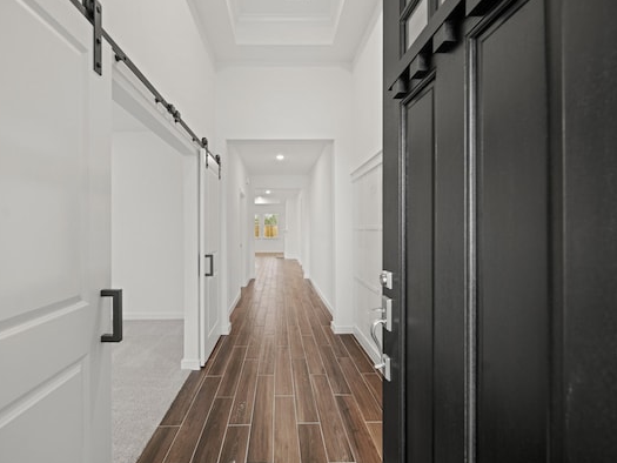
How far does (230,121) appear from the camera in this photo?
14.2 ft

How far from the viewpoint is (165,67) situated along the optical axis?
230cm

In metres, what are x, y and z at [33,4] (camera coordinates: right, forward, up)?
(-0.76, 0.95, 0.62)

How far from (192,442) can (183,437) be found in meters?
0.08

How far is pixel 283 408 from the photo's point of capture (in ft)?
8.23

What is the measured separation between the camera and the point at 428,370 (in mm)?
926

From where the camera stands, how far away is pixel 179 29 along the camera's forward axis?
2665 mm

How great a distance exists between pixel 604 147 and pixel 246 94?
4.33 metres

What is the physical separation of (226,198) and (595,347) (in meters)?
4.24

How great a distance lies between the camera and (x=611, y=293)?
452mm

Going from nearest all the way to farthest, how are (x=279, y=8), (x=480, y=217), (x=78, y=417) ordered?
(x=480, y=217)
(x=78, y=417)
(x=279, y=8)

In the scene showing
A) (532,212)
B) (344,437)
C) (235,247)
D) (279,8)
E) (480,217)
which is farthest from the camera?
(235,247)

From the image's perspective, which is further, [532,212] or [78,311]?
[78,311]

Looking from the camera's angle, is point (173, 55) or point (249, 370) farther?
point (249, 370)

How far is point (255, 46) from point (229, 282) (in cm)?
300

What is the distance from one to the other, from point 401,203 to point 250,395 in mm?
2200

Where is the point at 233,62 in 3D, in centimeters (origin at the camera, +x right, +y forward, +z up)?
(-91, 429, 202)

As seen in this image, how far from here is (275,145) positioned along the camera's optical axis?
16.0ft

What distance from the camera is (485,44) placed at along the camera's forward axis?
706 millimetres

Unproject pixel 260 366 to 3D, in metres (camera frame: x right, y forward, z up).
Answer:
(-0.46, 3.28, -1.25)

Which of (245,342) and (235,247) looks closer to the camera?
(245,342)

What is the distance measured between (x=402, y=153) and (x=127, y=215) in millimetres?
4935

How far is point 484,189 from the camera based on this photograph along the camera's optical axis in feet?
2.33
